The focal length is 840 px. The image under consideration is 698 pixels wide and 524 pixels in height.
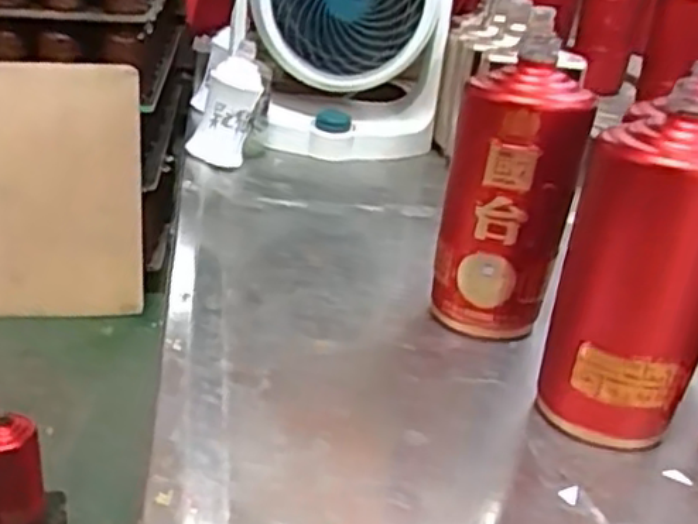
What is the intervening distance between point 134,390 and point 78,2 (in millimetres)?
783

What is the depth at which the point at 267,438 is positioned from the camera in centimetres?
44.5

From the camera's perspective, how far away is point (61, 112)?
1.708 m

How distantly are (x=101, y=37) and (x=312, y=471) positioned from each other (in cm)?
148.4

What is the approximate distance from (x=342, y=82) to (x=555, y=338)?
20.24 inches

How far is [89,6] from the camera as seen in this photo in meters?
1.691

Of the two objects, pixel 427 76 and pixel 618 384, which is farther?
pixel 427 76

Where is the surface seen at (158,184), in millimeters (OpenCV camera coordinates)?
(-504, -204, 2219)

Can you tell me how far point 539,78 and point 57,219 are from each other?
149.4 cm

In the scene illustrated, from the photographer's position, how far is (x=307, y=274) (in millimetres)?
647

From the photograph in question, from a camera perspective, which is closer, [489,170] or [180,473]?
[180,473]

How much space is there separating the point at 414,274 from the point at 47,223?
1.363 m

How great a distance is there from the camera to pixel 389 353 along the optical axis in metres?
0.555

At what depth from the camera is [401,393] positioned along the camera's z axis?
0.515 m

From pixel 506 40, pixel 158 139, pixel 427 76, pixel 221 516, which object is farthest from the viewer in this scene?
pixel 158 139

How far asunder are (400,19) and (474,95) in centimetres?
39.2

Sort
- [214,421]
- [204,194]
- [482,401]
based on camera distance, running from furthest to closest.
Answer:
1. [204,194]
2. [482,401]
3. [214,421]

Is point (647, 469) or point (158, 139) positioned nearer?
point (647, 469)

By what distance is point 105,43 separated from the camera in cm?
171.0

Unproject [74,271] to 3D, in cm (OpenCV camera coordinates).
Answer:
(-62.3, 2.3, 187.4)

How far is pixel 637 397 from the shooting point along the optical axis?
0.466 metres

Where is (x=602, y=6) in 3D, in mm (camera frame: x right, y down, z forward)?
(351, -354, 1245)

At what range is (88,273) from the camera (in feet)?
6.155
